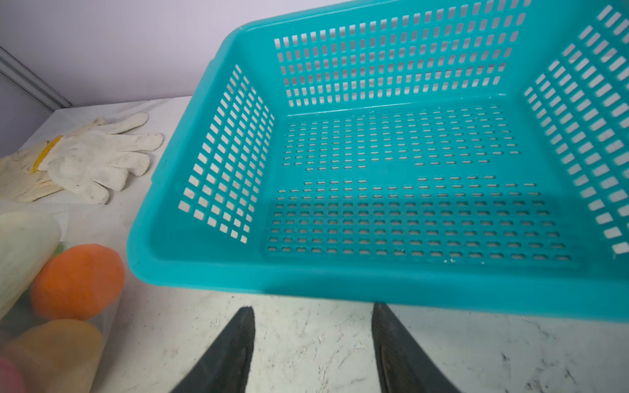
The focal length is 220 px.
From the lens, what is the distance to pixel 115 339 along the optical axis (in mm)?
211

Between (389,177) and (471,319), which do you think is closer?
(471,319)

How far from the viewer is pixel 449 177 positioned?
0.222 meters

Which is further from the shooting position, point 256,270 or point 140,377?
point 140,377

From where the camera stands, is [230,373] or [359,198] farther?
[359,198]

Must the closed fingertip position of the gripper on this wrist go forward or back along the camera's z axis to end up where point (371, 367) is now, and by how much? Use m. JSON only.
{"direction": "forward", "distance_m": 0.070}

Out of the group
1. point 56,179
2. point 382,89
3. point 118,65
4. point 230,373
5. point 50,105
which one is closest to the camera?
point 230,373

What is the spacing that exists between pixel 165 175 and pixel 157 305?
0.467 ft

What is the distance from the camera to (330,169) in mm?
257

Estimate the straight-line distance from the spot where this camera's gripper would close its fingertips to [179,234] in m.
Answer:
0.109

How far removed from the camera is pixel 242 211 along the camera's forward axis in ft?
0.728

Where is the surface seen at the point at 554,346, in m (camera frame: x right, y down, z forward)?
(0.167, 0.100, 0.151)

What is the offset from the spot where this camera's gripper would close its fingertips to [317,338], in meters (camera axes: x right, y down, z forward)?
(0.006, 0.063, 0.086)

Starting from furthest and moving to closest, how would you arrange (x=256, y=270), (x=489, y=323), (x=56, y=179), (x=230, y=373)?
(x=56, y=179)
(x=489, y=323)
(x=256, y=270)
(x=230, y=373)

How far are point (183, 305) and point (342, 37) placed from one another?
29.9cm

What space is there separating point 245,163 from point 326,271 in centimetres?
16.6

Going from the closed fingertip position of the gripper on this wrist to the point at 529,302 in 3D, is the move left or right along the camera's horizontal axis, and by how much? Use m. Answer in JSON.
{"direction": "right", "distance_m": 0.084}

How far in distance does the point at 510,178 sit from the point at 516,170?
1.1 cm

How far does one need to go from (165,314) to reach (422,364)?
239 mm

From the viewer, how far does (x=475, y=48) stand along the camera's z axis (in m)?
0.226

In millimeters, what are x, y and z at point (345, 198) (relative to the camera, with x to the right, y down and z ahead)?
(37, 9, 234)

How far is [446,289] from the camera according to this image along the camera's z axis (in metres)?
0.091

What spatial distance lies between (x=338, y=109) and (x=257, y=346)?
0.870ft

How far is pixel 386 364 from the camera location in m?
0.079

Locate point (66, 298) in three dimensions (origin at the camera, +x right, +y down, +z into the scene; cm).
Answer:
(-19.7, 8.2, 17.7)

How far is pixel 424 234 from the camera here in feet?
0.658

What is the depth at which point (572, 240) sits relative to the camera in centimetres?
17.6
